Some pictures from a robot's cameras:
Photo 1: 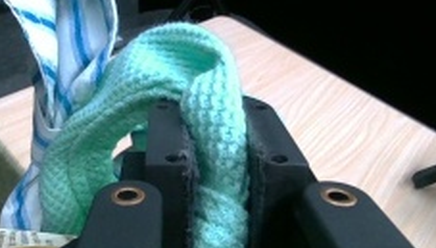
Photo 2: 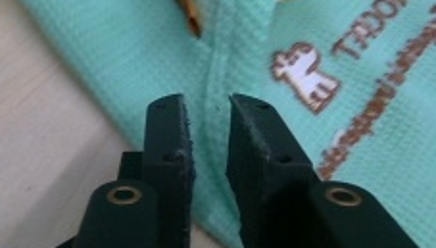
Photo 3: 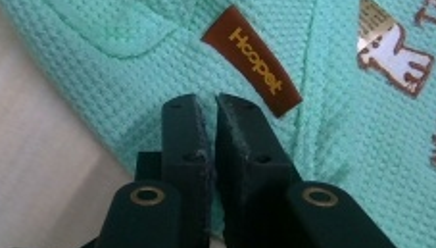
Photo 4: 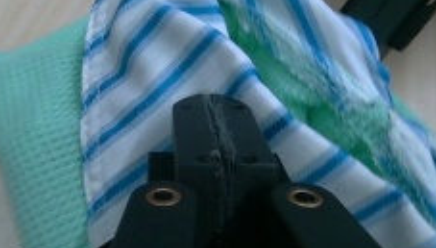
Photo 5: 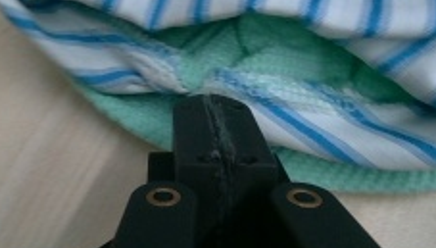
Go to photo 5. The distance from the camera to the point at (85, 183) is 4.6 inches.
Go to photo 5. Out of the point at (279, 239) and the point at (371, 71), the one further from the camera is the point at (371, 71).
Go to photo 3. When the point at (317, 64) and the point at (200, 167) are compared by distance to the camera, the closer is the point at (200, 167).
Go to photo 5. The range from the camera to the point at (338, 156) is 4.0 inches.
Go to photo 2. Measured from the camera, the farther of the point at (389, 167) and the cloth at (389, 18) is the cloth at (389, 18).
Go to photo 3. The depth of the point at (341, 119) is 4.0 inches.
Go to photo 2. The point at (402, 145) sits 4.5 inches from the camera.
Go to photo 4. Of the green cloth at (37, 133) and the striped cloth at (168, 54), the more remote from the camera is the green cloth.
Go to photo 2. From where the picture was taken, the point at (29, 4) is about 4.6 inches away.
